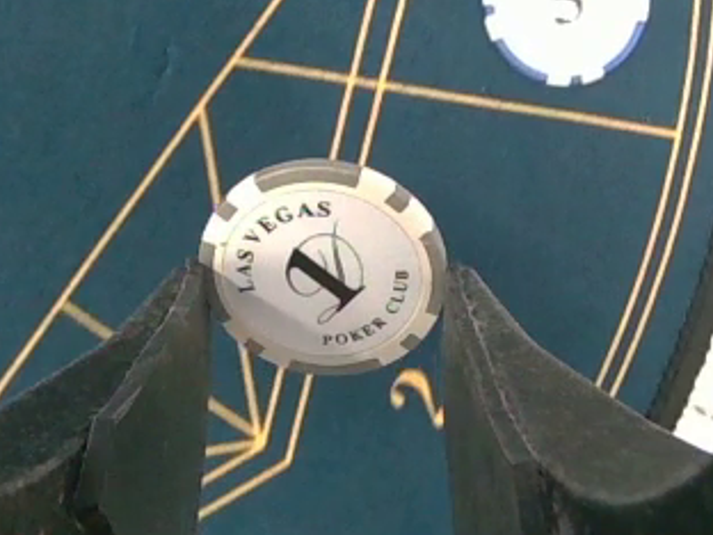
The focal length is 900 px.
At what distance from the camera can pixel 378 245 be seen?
14.1 cm

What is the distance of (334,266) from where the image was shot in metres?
0.143

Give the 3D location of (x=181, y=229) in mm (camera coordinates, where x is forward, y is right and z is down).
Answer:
(217, -42, -9)

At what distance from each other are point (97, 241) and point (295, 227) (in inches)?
3.69

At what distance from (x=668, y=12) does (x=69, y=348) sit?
167mm

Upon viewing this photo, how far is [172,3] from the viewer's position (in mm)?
205

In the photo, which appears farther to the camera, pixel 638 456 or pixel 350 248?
pixel 350 248

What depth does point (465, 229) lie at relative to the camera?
0.723 ft

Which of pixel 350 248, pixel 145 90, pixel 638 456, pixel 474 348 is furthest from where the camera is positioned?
pixel 145 90

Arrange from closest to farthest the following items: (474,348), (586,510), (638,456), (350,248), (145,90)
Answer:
(586,510) < (638,456) < (474,348) < (350,248) < (145,90)

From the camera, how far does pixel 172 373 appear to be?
0.108 meters

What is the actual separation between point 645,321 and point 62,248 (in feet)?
0.477

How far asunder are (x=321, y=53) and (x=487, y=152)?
0.154 feet

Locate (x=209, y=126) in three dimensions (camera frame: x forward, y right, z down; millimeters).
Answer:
(212, -35, -34)

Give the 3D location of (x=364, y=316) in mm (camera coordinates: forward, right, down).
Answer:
(148, 1, 8)

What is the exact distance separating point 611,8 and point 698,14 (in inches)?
0.90

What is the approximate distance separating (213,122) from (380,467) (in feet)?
0.315

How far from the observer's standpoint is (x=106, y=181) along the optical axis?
0.214 meters

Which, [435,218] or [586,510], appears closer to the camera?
[586,510]

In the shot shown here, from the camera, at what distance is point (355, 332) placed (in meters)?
0.150

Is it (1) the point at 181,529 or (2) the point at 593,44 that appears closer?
(1) the point at 181,529

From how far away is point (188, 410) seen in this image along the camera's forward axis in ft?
0.378

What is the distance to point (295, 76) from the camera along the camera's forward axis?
0.690 feet
